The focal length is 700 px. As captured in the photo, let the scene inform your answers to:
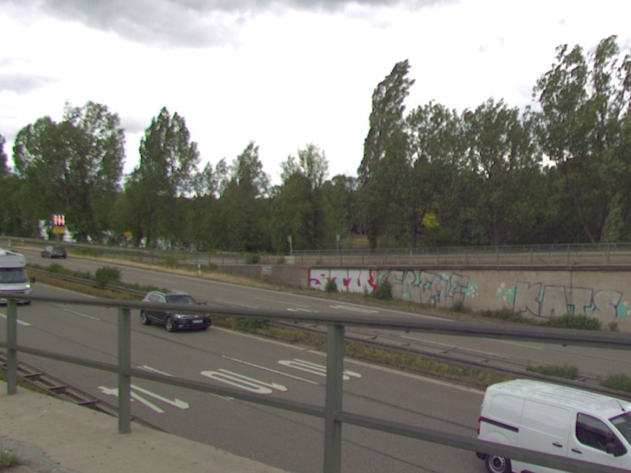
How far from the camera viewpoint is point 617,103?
51.1 m

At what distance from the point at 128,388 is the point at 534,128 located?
3884 cm

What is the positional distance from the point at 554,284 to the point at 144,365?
73.6 ft

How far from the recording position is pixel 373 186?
2270 inches

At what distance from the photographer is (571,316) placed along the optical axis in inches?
1435

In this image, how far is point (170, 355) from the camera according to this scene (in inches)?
1107

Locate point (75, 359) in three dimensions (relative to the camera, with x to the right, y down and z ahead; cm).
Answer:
(-853, 434, 2731)

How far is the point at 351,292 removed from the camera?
51.8 metres

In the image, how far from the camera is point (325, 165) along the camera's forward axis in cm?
7907

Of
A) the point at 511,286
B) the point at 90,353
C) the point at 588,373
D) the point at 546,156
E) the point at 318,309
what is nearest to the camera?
the point at 588,373

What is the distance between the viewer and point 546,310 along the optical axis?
37966mm

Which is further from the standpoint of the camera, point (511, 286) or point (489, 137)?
point (489, 137)

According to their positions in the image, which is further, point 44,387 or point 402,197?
point 402,197

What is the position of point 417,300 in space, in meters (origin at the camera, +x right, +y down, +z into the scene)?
(6.82, 4.11, 46.18)

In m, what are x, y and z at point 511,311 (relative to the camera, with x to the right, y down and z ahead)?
(11.48, 4.32, 39.62)

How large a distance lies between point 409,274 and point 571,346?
1652 centimetres

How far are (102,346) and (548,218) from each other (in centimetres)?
3971

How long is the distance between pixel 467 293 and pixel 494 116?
1446cm

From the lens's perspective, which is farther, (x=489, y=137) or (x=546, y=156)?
(x=546, y=156)

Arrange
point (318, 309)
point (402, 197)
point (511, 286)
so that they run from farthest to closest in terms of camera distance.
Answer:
1. point (402, 197)
2. point (318, 309)
3. point (511, 286)

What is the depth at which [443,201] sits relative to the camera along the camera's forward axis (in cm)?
5191

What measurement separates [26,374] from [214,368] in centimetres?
596

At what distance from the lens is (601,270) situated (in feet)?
115
